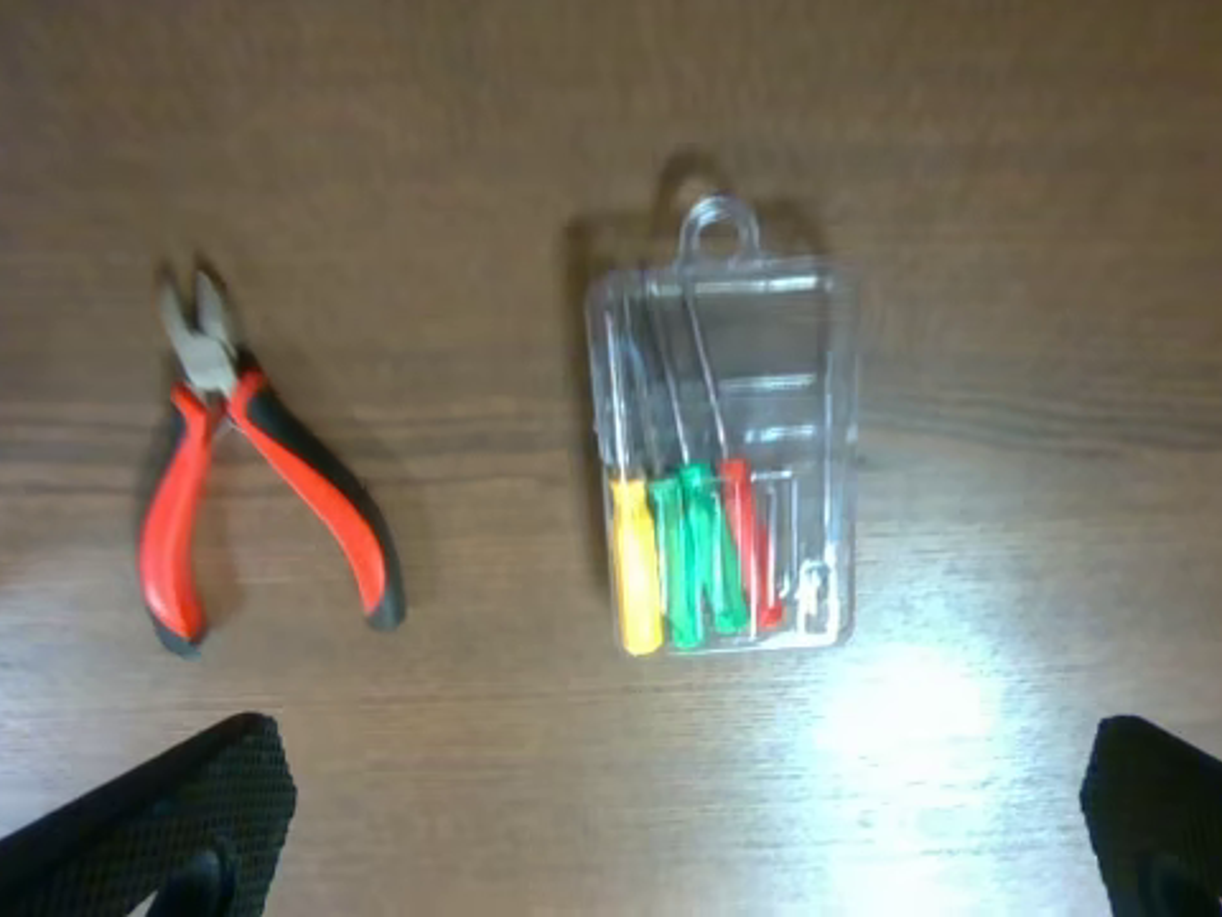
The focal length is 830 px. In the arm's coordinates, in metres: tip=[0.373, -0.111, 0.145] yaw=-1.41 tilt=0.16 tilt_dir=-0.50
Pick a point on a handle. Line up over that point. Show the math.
Handle: pixel (301, 459)
Where the gripper would land: (633, 421)
Gap right in the image ≈ -0.092 m
Gap up in the image ≈ -0.007 m
Image right, in the arm's axes = (cos(yaw), sin(yaw)) = (cos(-1.41), sin(-1.41)) = (0.160, -0.987)
Image up, in the arm's axes = (-sin(yaw), cos(yaw)) = (0.987, 0.160)
Move = gap right × image right + gap up × image up = -0.092 × (0.160, -0.987) + (-0.007) × (0.987, 0.160) = (-0.022, 0.090) m
Target = tip + move = (0.373, -0.111) + (-0.022, 0.090) = (0.351, -0.021) m
Length of the move = √((-0.022)² + 0.090²) = 0.093 m
Lined up before moving (within 0.02 m)? 0.093 ≥ 0.02, so no
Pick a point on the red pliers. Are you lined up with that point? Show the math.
Red pliers: pixel (222, 390)
Where the gripper would land: (633, 421)
Gap right in the image ≈ -0.110 m
Gap up in the image ≈ 0.013 m
Image right, in the arm's axes = (cos(yaw), sin(yaw)) = (cos(-1.41), sin(-1.41)) = (0.160, -0.987)
Image up, in the arm's axes = (-sin(yaw), cos(yaw)) = (0.987, 0.160)
Move = gap right × image right + gap up × image up = -0.110 × (0.160, -0.987) + 0.013 × (0.987, 0.160) = (-0.005, 0.111) m
Target = tip + move = (0.373, -0.111) + (-0.005, 0.111) = (0.368, 0.000) m
Length of the move = √((-0.005)² + 0.111²) = 0.111 m
Lined up (within 0.02 m)? 0.111 ≥ 0.02, so no
